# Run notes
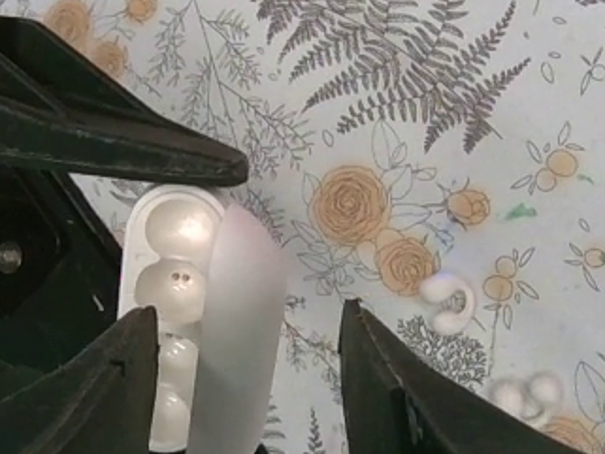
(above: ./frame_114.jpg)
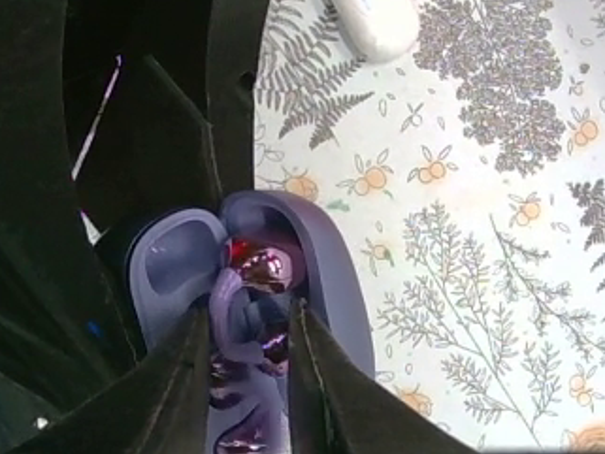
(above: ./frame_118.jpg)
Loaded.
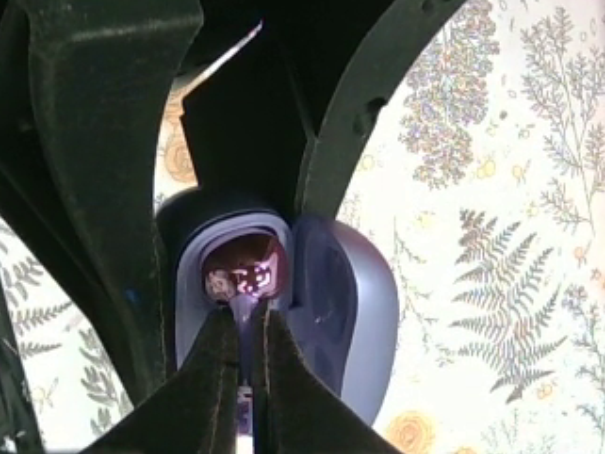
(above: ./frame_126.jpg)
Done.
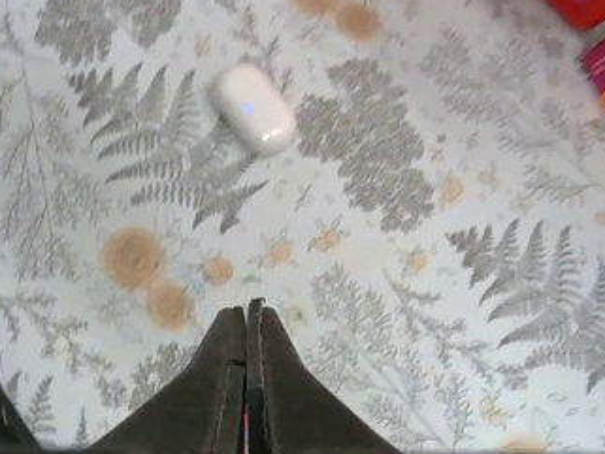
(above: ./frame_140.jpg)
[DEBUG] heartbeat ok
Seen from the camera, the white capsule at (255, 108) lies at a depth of 50 centimetres.
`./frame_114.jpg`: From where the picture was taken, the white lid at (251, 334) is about 16 centimetres away.
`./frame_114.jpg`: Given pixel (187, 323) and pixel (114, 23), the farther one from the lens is pixel (114, 23).
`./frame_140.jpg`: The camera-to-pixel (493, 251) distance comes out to 52 centimetres.
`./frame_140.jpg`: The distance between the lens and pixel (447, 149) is 54 centimetres.
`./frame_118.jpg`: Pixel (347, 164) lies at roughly 43 centimetres from the camera.
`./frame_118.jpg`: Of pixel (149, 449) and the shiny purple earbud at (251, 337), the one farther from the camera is the shiny purple earbud at (251, 337).
